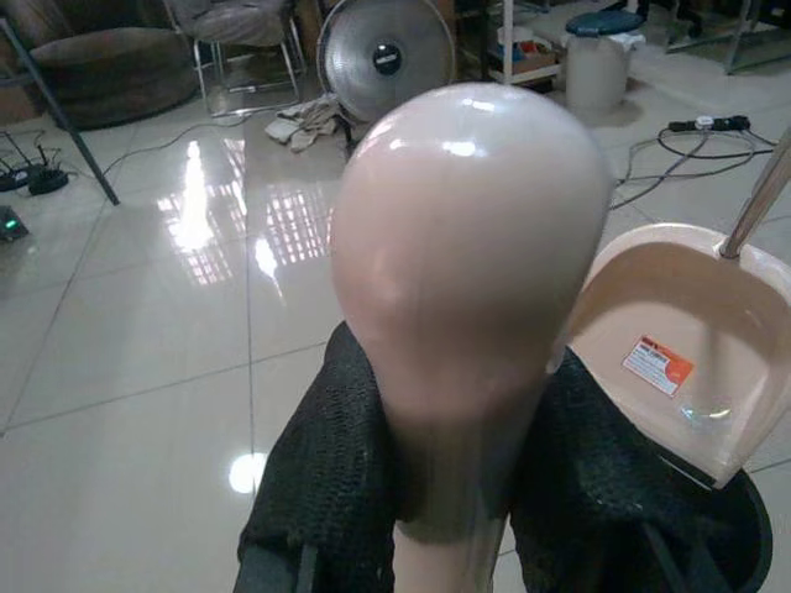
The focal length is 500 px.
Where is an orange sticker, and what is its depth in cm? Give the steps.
Location: (655, 366)
Edges: (646, 382), (668, 350)
Size in pixels = sqrt((668 - 646)^2 + (382 - 350)^2) = 39 px
Actual size ≈ 4.1 cm
Depth = focal length * actual size / size in pixels = 500 * 4.1 / 39 = 52.6 cm
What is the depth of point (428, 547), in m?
0.082
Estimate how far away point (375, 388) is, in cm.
6.4
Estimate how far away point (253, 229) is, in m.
1.387
